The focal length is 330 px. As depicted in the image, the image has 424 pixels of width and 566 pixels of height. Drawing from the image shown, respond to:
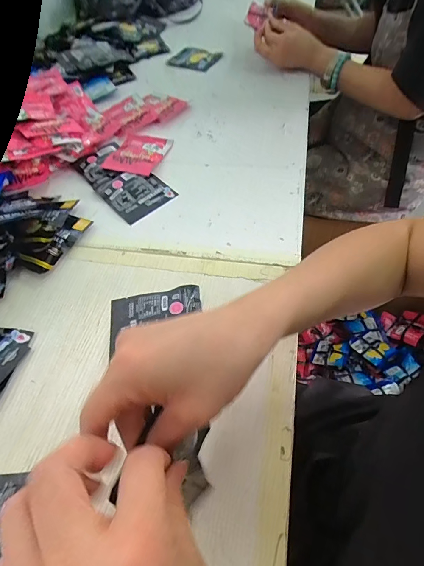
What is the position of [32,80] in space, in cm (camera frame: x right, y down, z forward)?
(-35.2, -39.8, 65.9)

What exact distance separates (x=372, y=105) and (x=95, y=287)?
66.6 centimetres

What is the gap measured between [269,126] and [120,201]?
0.955 feet

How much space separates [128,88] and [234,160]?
315mm

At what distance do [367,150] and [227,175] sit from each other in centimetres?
39.6

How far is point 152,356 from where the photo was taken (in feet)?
0.579

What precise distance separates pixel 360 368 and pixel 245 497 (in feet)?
2.592

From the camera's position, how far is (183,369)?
7.00 inches

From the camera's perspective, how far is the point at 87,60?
0.718m

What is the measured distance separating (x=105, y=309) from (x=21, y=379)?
0.366ft

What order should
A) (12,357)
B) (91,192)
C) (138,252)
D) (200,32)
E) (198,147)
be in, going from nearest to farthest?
(12,357) → (138,252) → (91,192) → (198,147) → (200,32)

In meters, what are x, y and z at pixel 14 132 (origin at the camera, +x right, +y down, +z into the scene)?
(-0.313, -0.239, 0.532)

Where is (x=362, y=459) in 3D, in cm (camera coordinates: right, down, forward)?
(12.4, 14.5, 27.6)

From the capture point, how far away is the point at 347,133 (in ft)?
2.565

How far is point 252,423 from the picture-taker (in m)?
0.310

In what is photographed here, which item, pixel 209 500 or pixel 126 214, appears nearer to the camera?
pixel 209 500

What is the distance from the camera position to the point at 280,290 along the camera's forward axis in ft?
0.746

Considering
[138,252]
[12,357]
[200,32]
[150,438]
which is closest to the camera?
[150,438]

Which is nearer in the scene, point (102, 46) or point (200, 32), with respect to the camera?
point (102, 46)

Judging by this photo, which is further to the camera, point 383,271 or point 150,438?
point 383,271

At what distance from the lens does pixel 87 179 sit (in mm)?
540

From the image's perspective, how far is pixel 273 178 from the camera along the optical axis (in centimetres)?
50.7

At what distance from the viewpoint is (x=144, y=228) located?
466 mm
